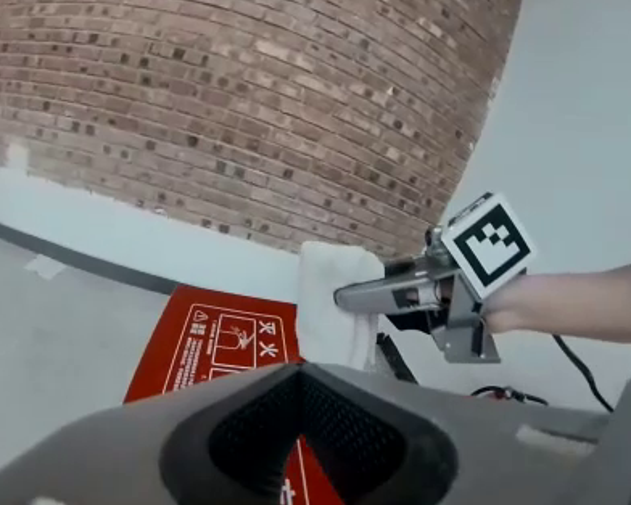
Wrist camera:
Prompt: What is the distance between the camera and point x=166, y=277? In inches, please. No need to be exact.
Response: Roughly 37 inches.

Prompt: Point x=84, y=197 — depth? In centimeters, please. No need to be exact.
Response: The camera is 74 centimeters from point x=84, y=197.

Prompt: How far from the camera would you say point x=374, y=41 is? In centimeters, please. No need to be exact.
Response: 74 centimeters or so.

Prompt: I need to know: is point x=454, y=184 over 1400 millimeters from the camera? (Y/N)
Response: N

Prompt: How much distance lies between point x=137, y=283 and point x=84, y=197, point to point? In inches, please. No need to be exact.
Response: Best guess: 17 inches.

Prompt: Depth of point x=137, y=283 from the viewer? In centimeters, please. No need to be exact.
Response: About 91 centimeters.

